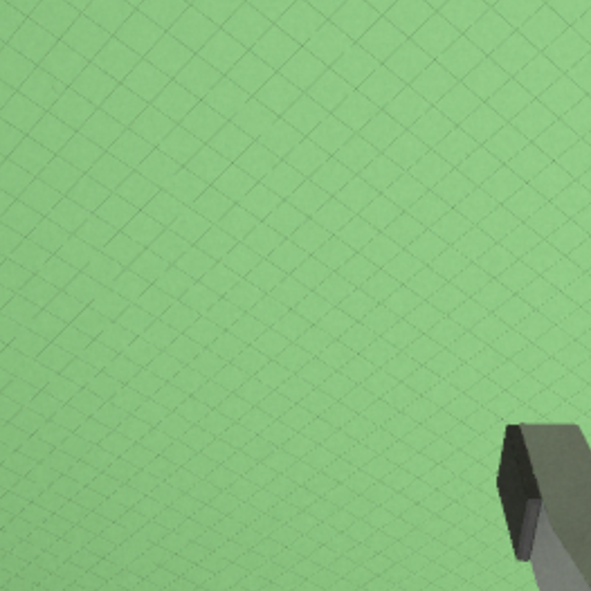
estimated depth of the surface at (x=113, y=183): 47.7cm
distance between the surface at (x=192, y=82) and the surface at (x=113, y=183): 6.2cm
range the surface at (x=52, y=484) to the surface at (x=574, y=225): 31.2cm
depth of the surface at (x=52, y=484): 60.4cm
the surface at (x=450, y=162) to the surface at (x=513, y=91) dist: 4.2cm
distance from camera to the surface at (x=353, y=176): 48.2cm
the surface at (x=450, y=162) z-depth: 48.1cm
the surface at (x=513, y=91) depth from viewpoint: 45.9cm
